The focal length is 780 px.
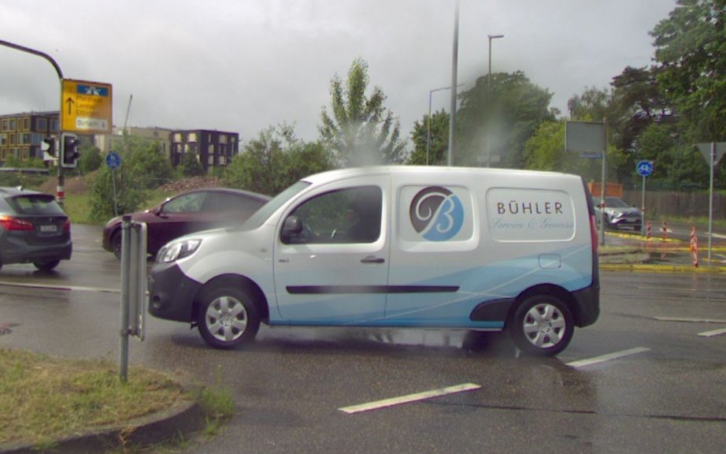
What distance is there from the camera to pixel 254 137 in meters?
29.4

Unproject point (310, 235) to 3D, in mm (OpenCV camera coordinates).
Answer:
(-522, 77, 7592)

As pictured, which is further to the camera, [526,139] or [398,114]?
[526,139]

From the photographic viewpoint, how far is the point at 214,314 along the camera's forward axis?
295 inches

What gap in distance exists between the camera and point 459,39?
72.7 feet

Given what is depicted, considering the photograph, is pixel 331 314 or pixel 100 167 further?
pixel 100 167

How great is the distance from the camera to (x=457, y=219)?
310 inches

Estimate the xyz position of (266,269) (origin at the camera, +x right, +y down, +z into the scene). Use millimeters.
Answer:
(-940, 394, 7482)

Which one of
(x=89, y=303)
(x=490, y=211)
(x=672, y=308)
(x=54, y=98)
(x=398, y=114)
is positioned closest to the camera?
(x=490, y=211)

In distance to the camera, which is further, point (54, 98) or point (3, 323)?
point (54, 98)

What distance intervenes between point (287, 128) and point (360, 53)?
387cm

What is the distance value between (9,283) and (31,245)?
1.15 m

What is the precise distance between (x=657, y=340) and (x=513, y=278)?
2.20 meters

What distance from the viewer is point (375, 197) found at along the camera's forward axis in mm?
7833

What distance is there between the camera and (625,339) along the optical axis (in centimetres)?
897

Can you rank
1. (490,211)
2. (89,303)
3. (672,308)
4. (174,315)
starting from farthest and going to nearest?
(672,308) → (89,303) → (490,211) → (174,315)

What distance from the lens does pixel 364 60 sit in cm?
2955

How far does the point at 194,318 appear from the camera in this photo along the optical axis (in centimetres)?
762

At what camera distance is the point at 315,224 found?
24.9 ft

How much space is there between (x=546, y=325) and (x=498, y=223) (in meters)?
1.06

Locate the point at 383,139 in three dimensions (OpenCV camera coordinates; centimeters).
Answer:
(68, -318, 2960)

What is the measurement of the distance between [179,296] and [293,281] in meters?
1.11

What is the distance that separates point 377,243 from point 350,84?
22.1 m
